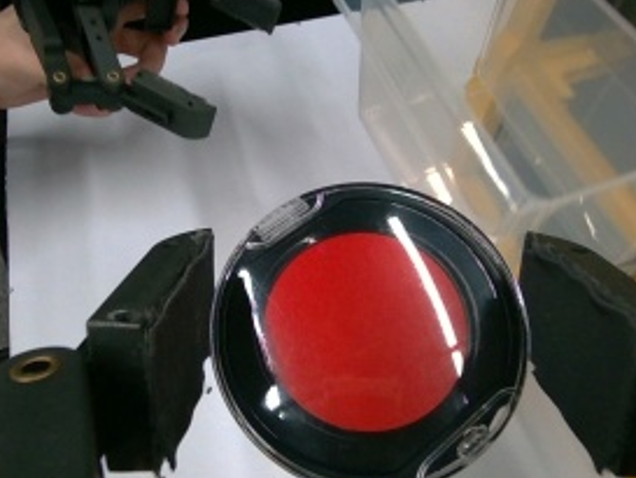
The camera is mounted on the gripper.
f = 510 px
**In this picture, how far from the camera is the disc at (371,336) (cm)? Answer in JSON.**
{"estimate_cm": 8.2}

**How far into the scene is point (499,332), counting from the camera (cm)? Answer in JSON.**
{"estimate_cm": 8.1}

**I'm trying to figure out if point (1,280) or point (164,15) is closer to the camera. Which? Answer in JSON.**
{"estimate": "point (164,15)"}

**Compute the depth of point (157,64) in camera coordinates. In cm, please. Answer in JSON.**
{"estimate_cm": 32.6}

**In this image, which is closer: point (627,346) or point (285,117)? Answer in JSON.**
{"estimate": "point (627,346)"}

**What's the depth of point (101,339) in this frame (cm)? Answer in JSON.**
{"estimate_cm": 6.5}

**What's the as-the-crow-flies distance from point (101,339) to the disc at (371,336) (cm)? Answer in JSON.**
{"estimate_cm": 4.0}

